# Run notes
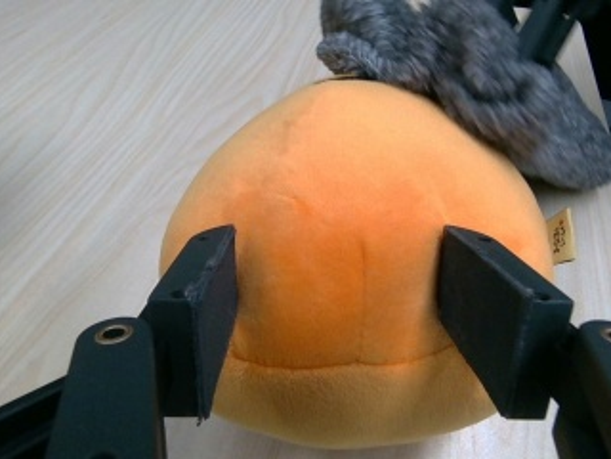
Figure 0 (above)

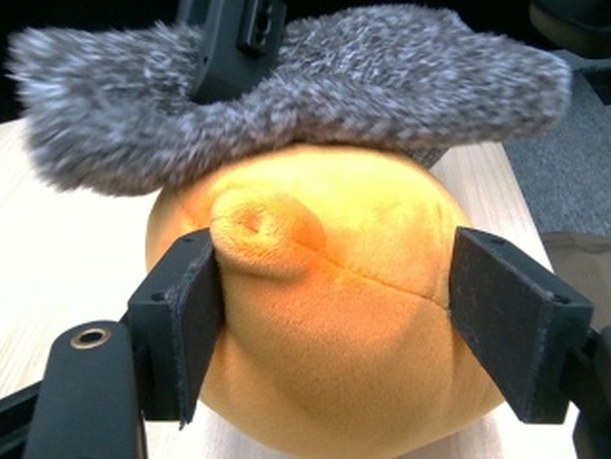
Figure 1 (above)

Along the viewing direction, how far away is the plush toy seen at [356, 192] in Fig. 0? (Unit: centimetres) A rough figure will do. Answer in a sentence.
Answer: The camera depth at the plush toy seen at [356, 192] in Fig. 0 is 10 centimeters.
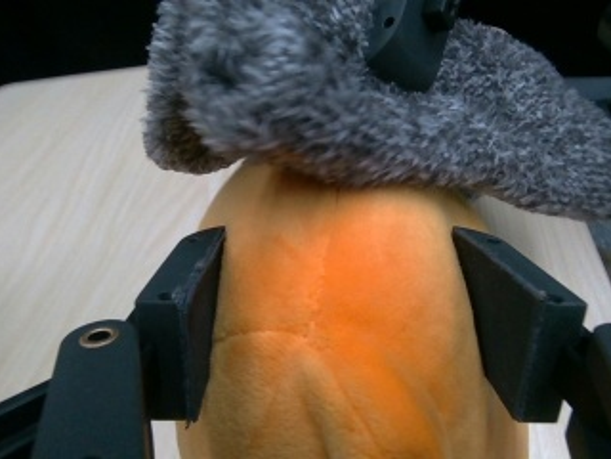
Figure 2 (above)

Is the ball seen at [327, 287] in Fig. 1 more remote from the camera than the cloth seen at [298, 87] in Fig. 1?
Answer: no
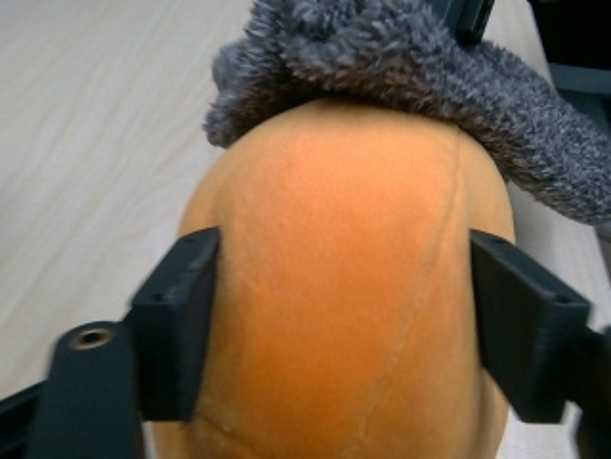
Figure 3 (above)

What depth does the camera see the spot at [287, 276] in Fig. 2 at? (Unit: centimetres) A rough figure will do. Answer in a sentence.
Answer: The distance between the lens and the spot at [287, 276] in Fig. 2 is 8 centimeters.
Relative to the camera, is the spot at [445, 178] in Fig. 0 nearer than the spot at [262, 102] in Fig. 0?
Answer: yes
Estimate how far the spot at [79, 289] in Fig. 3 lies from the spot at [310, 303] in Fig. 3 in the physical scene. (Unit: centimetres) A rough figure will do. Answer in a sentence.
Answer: The distance of the spot at [310, 303] in Fig. 3 from the spot at [79, 289] in Fig. 3 is about 18 centimeters.
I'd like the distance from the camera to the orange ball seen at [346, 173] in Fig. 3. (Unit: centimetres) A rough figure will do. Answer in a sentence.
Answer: The orange ball seen at [346, 173] in Fig. 3 sits 9 centimeters from the camera.
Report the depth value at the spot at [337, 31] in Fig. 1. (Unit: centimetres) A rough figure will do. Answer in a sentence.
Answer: The camera is separated from the spot at [337, 31] in Fig. 1 by 15 centimeters.
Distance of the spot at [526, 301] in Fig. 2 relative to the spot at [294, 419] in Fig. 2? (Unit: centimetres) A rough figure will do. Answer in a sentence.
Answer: A straight line from the spot at [294, 419] in Fig. 2 to the spot at [526, 301] in Fig. 2 would be 4 centimeters long.
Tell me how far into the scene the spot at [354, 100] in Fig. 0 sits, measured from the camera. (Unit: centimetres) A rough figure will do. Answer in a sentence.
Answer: The camera sees the spot at [354, 100] in Fig. 0 at a depth of 11 centimeters.
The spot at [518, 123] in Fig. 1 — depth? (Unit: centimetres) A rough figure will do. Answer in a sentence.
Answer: The depth of the spot at [518, 123] in Fig. 1 is 13 centimeters.
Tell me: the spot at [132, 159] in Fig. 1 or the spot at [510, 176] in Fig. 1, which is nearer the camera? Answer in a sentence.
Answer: Comparing how far the spot at [132, 159] in Fig. 1 and the spot at [510, 176] in Fig. 1 are from the camera, the nearer is the spot at [132, 159] in Fig. 1.
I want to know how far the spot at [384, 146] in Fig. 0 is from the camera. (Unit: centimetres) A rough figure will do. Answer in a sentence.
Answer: The distance from the camera to the spot at [384, 146] in Fig. 0 is 10 centimeters.
